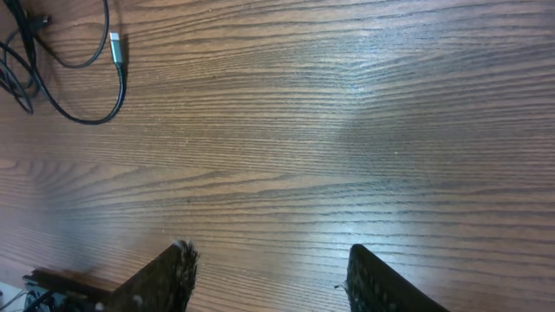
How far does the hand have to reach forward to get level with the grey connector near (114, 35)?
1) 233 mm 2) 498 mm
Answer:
1
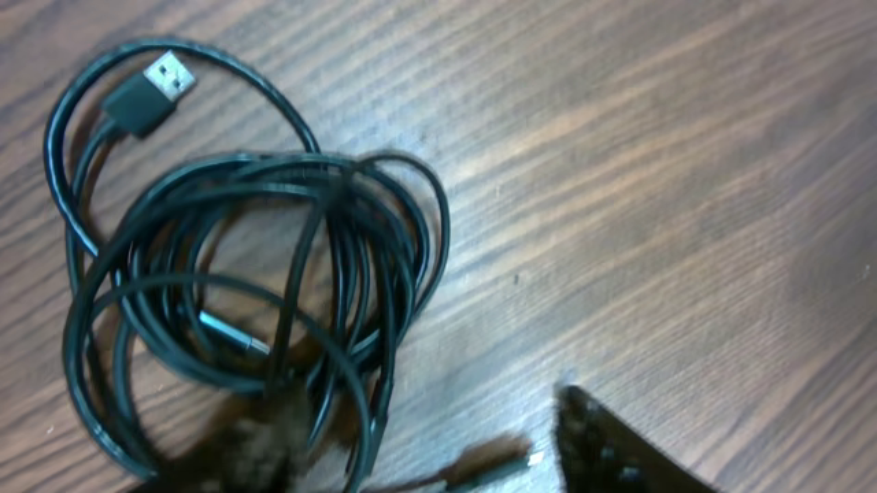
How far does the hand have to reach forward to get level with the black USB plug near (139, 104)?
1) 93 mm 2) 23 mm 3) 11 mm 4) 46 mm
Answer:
1
